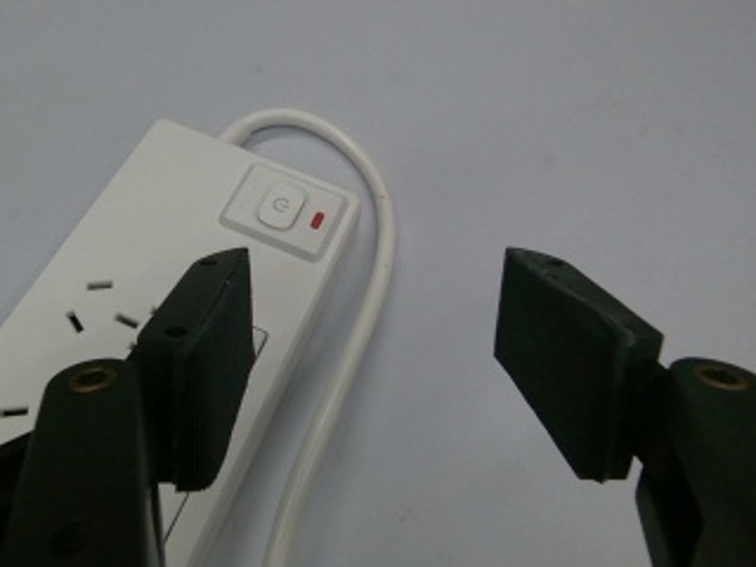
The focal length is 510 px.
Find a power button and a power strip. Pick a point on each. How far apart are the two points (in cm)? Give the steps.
Power button: at (282, 204), depth ≈ 18.1 cm
Power strip: at (197, 199), depth ≈ 18.1 cm
Difference in the image plane ≈ 3.0 cm
Depth difference = 18.1 - 18.1 = 0.0 cm
Distance = √(difference in the image plane² + depth difference²) = √(3.0² + 0.0²) = 3.0 cm
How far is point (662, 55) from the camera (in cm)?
26.6
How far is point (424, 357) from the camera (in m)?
0.19
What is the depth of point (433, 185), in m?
0.22
